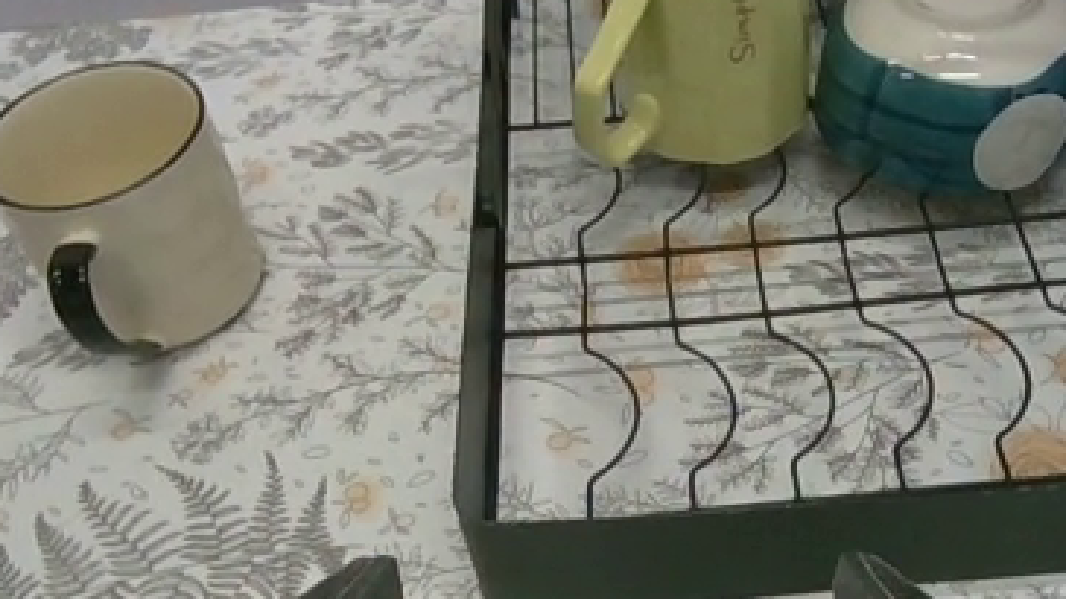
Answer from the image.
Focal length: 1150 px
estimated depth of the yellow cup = 434 millimeters
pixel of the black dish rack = x=915, y=515
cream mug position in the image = x=129, y=205
